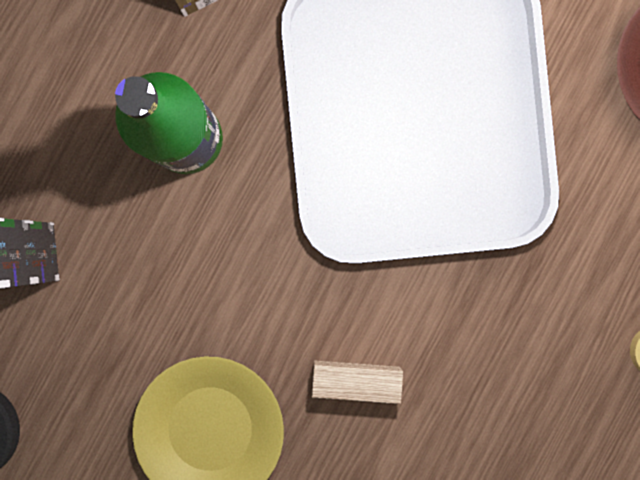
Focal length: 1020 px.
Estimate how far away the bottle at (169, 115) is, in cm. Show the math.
Physical size ~ 7.2 cm
Endpoints: (149, 158), (186, 83)
Apparent size = sqrt((186 - 149)**2 + (158 - 83)**2) = 84 px
Distance = focal length * physical size / apparent size = 1020 * 7.2 / 84 = 87.4 cm
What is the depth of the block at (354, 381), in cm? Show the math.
Physical size ~ 8.9 cm
Endpoints: (313, 378), (401, 385)
Apparent size = sqrt((401 - 313)**2 + (385 - 378)**2) = 88 px
Distance = focal length * physical size / apparent size = 1020 * 8.9 / 88 = 103.2 cm
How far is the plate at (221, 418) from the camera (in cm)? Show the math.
Physical size ~ 15.2 cm
Endpoints: (134, 418), (281, 418)
Apparent size = 281 - 134 = 147 px
Distance = focal length * physical size / apparent size = 1020 * 15.2 / 147 = 105.5 cm
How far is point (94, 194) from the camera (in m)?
1.071
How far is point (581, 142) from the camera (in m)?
1.071
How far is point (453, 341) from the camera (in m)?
1.070
